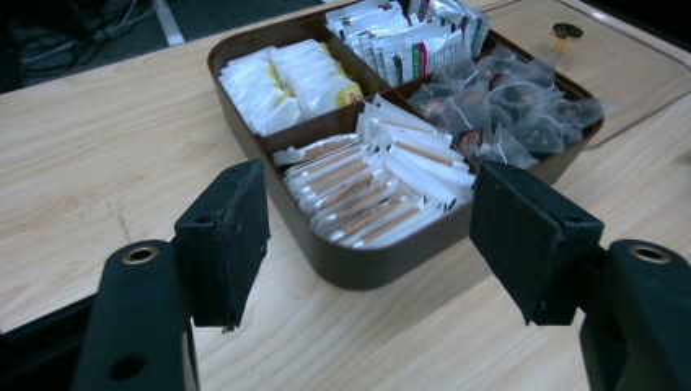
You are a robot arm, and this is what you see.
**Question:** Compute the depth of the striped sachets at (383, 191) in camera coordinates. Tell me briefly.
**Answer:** That's 23.6 centimeters.

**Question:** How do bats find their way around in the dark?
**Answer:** Many bats use echolocation, making calls and listening for the echoes.

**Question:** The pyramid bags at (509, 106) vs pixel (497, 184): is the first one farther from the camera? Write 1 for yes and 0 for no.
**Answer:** 1

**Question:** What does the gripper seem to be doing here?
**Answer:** Reaching toward the divided tray

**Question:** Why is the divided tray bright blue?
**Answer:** The divided tray is actually dark brown, not bright blue.

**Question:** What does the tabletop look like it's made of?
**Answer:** Light wood or wood-effect laminate

